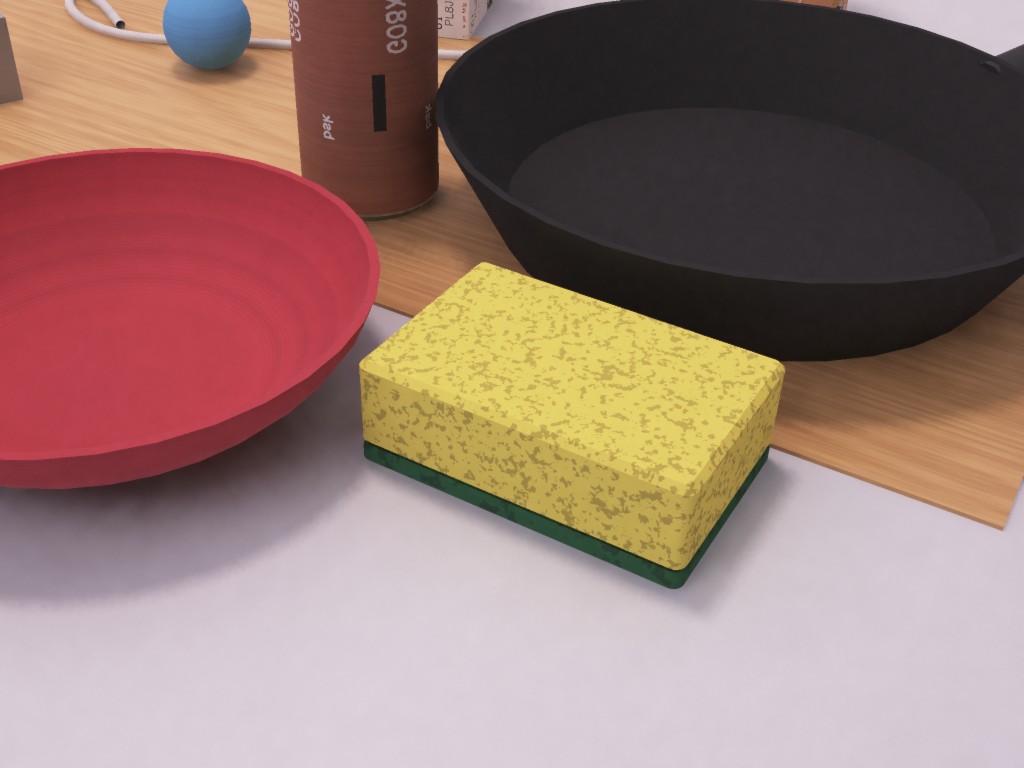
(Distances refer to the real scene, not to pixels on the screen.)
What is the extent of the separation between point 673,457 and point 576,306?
0.072 metres

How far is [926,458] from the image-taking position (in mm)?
368

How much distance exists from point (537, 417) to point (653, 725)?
0.083 meters

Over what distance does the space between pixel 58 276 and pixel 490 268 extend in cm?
15.2

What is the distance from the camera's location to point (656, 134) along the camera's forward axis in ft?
1.740

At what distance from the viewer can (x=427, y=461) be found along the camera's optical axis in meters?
0.347

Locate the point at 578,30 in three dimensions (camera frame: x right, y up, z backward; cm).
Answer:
(2.9, 15.2, -53.3)

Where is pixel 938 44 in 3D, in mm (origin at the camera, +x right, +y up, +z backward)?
(178, 142, -519)

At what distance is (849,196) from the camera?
49.0cm

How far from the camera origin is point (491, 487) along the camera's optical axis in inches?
13.33

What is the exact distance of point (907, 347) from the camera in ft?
1.356

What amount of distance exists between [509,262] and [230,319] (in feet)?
0.338

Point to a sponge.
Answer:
[573,418]

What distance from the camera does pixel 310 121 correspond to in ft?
1.480

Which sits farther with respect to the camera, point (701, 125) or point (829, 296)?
point (701, 125)

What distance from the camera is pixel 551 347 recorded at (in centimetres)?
34.9

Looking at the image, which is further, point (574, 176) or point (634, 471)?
point (574, 176)

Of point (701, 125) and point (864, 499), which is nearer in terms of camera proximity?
point (864, 499)
